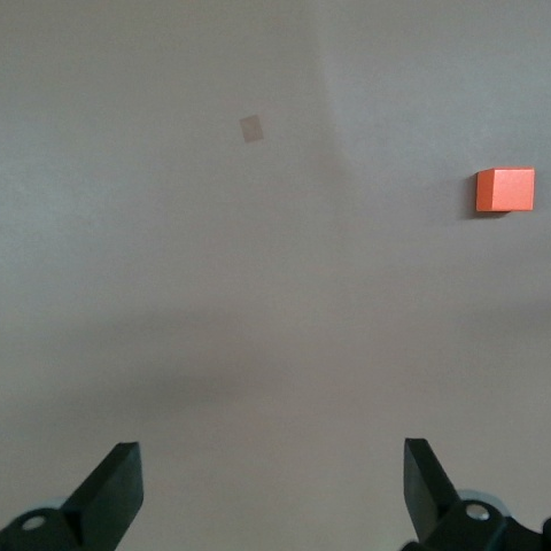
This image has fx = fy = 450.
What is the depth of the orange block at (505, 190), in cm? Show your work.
True span ~ 4.8 cm
Endpoints: (505, 168), (505, 210)
Span in the image = 210 - 168 = 42 px
Distance = focal length * true span / span in the image = 450 * 4.8 / 42 = 51.4 cm
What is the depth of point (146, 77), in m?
0.524
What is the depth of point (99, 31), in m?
0.515
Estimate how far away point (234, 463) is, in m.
0.607
